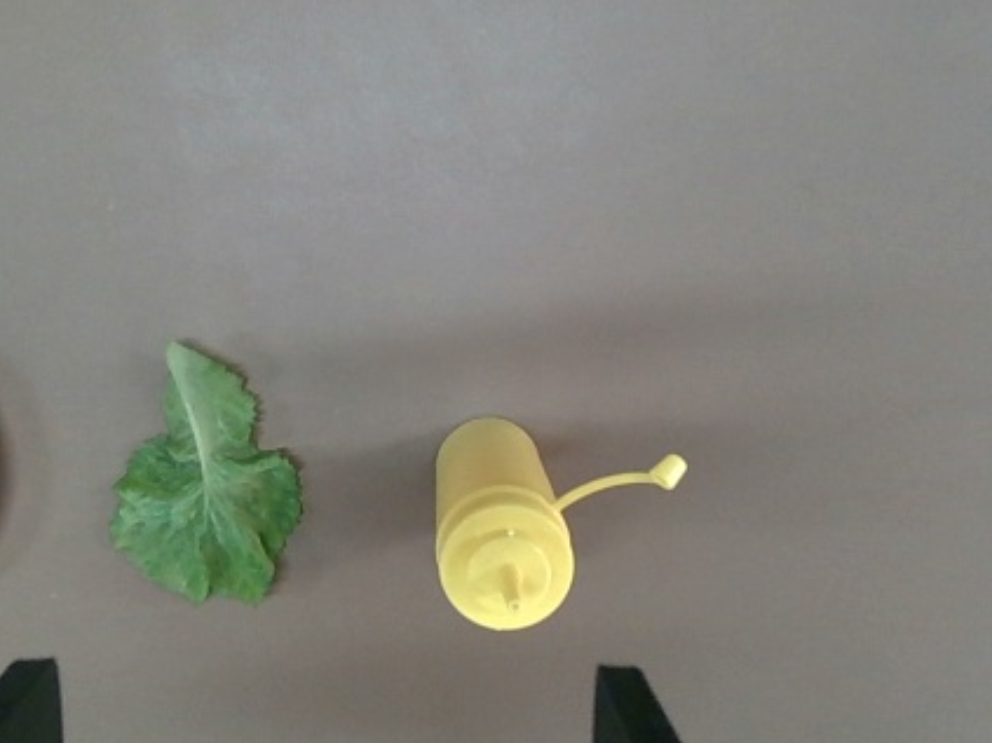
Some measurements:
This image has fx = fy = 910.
To reach the yellow squeeze bottle, the hand has to go right.
The yellow squeeze bottle lies ahead of the gripper tips, along the gripper axis, by 233 mm.
The axial distance from the jaws to the leaf is 399 mm.
Relative to my fingers, the leaf is on my left.
